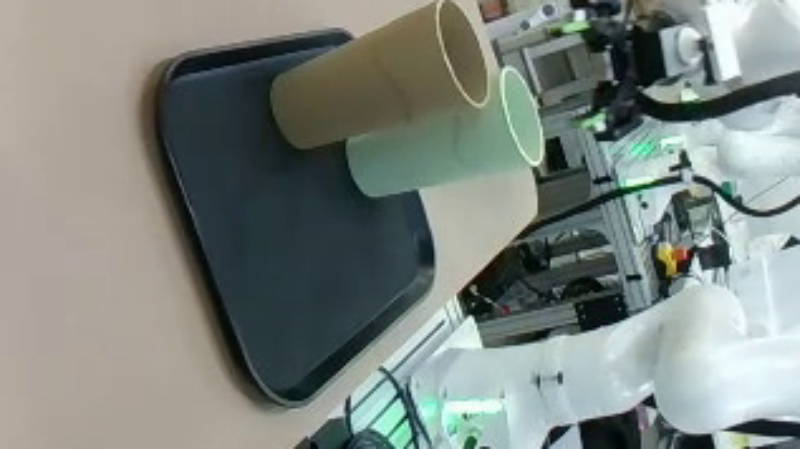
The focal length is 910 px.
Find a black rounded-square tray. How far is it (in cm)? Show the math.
Location: (316, 266)
Edge pixels: (242, 46), (353, 357)
Size in pixels = √((353 − 242)² + (357 − 46)²) = 330 px
True size ≈ 26.4 cm
Depth = focal length × true size / size in pixels = 910 × 26.4 / 330 = 72.8 cm
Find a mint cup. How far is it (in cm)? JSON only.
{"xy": [495, 139], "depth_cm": 72.7}
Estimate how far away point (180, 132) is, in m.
0.62
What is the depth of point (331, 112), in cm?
69.3
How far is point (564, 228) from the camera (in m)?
2.79
